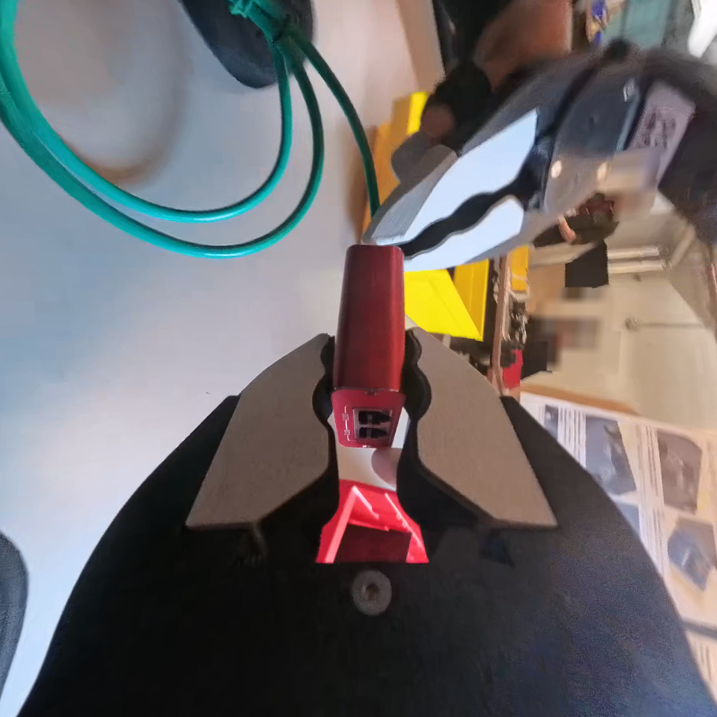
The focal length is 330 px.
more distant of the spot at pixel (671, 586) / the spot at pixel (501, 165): the spot at pixel (671, 586)
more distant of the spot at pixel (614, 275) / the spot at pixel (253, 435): the spot at pixel (614, 275)
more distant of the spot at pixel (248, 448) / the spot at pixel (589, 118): the spot at pixel (589, 118)
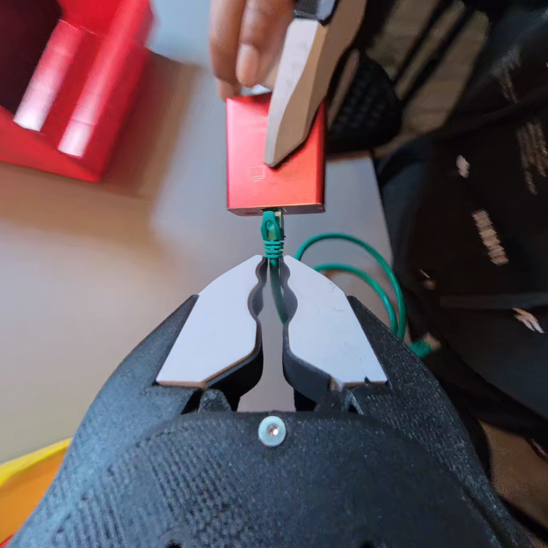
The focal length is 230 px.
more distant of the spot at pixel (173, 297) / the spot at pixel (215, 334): the spot at pixel (173, 297)
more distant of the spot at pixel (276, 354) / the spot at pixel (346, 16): the spot at pixel (276, 354)
